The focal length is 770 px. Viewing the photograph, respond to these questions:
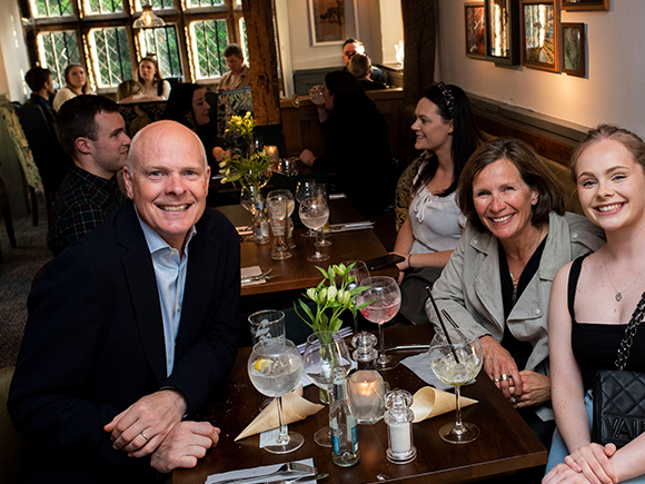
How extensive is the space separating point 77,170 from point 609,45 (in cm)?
231

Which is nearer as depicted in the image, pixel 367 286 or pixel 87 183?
pixel 367 286

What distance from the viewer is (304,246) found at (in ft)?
11.0

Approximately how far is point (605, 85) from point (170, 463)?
2.57 meters

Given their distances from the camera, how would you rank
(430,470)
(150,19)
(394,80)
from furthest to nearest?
1. (150,19)
2. (394,80)
3. (430,470)

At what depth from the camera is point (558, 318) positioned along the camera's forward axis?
2.03m

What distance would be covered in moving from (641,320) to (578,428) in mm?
324

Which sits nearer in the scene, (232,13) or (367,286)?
(367,286)

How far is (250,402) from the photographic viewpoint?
6.52 ft

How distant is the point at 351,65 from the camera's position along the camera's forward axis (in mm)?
7992

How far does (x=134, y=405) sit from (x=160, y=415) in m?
0.07

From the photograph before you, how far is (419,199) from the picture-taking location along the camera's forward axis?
3462 millimetres

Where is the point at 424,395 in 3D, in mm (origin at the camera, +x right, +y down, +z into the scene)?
(247, 369, 1850)

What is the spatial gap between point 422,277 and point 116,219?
156 centimetres

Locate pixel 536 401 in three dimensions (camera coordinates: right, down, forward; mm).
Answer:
(604, 449, 2137)

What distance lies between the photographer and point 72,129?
315cm

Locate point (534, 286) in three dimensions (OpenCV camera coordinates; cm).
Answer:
(67, 14, 237)

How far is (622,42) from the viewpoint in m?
3.15

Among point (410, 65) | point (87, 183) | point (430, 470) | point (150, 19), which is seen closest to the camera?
point (430, 470)

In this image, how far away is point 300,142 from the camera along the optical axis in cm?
708

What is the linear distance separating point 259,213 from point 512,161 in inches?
55.3

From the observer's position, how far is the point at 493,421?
1.77 metres

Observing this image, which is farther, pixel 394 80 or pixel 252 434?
pixel 394 80
